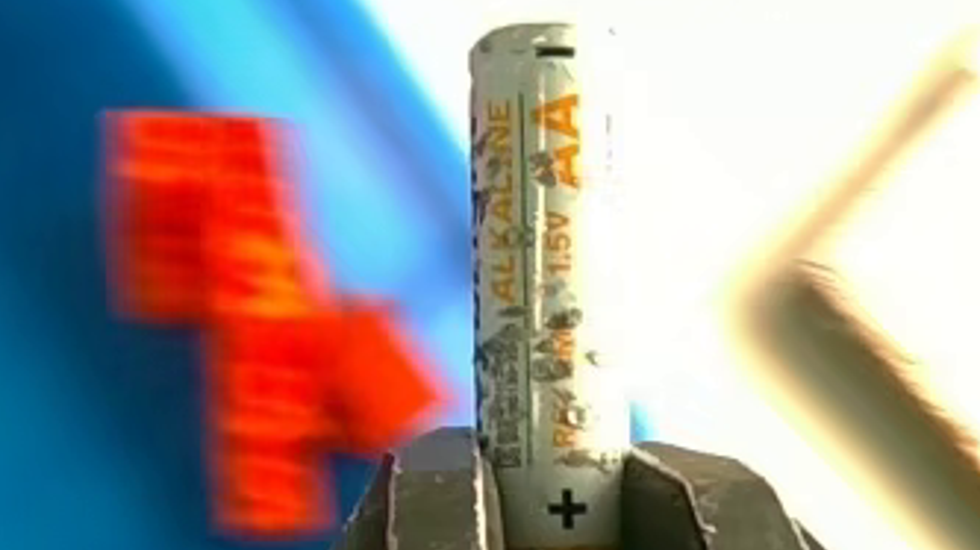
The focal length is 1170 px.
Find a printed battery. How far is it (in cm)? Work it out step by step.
Location: (551, 395)
Endpoints: (475, 298), (604, 293)
Size in pixels = sqrt((604 - 475)^2 + (298 - 293)^2) = 129 px
Physical size ≈ 1.2 cm
Depth = focal length * physical size / size in pixels = 1170 * 1.2 / 129 = 10.9 cm
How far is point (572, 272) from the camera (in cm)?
10.8
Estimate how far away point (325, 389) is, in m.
0.22
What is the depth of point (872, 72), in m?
0.28
